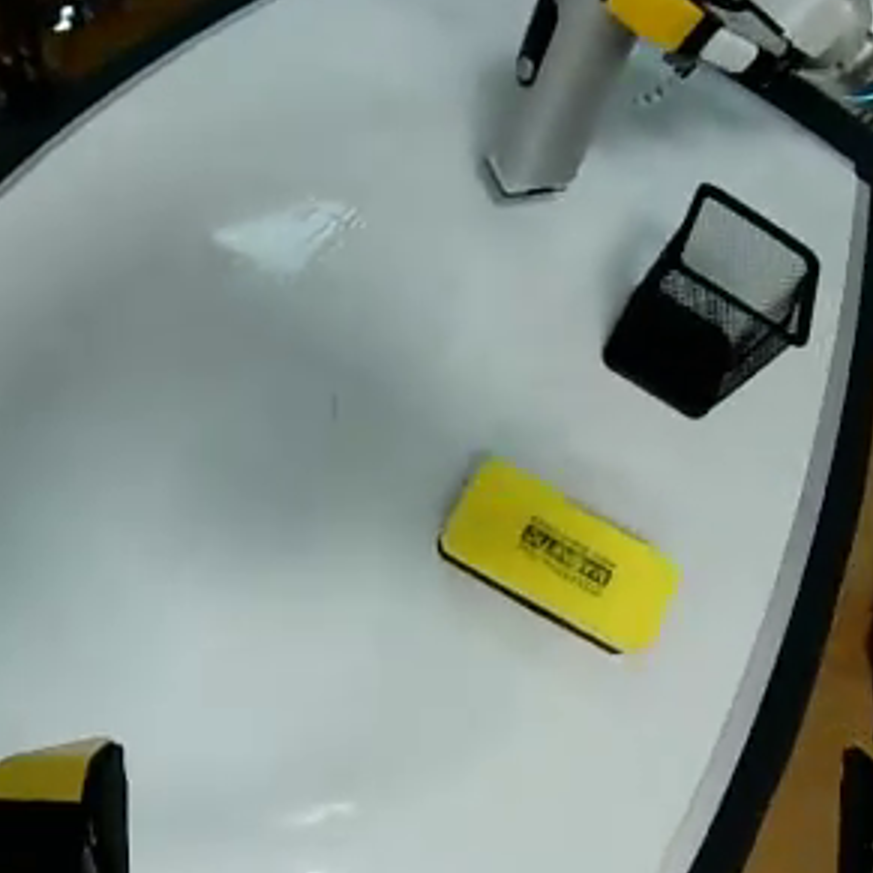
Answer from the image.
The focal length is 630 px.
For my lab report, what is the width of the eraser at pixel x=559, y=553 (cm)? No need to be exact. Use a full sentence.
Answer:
For the eraser at pixel x=559, y=553, the width is 5cm.
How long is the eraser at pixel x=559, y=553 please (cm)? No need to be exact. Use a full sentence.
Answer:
In the real world, the longest dimension of the eraser at pixel x=559, y=553 is about 11cm.
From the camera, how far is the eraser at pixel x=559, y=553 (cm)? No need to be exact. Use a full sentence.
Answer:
Looking through the camera, the eraser at pixel x=559, y=553 is about 29cm away.
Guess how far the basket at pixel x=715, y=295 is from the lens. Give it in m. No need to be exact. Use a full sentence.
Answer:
The distance between the lens and the basket at pixel x=715, y=295 is 0.27m.
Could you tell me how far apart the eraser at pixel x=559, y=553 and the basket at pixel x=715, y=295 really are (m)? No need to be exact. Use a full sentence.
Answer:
Measured in 3D, the distance from the eraser at pixel x=559, y=553 to the basket at pixel x=715, y=295 is 0.14m.
